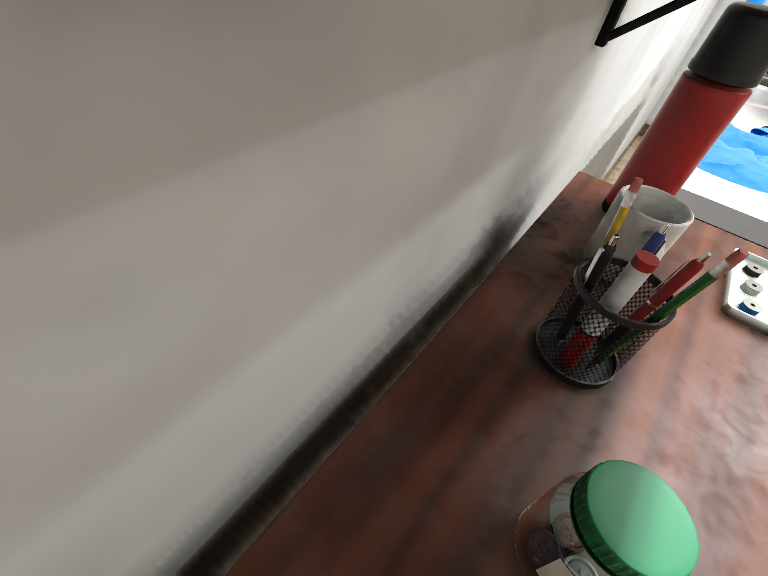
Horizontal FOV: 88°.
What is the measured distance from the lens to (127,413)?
6.56 inches

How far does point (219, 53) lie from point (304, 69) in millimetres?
37

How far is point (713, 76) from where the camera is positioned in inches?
17.47

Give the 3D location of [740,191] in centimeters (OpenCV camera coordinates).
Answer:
(71.8, -19.4, 80.7)

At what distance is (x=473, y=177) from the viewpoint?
37.5 cm

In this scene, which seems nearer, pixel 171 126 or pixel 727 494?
pixel 171 126

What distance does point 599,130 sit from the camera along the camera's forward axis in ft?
3.187

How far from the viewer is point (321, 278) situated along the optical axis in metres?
0.240

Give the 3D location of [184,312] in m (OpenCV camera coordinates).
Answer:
(-0.081, 0.010, 0.163)

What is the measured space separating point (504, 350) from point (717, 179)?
77.4 cm

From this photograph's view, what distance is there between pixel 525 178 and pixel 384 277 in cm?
34.6

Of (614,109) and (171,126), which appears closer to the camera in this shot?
(171,126)

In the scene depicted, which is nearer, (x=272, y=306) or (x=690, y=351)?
(x=272, y=306)

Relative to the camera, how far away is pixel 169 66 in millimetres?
110

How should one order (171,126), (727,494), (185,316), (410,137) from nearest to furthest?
(171,126) < (185,316) < (410,137) < (727,494)

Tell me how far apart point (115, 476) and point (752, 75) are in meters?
0.657

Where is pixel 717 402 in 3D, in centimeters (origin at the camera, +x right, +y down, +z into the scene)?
(32.2, 11.1, 38.7)

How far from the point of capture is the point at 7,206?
0.097m

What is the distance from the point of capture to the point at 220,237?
15.8 centimetres

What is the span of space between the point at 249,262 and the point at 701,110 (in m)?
0.549

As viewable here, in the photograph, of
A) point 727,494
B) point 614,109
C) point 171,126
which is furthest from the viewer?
point 614,109

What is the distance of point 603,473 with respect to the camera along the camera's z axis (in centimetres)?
22.4
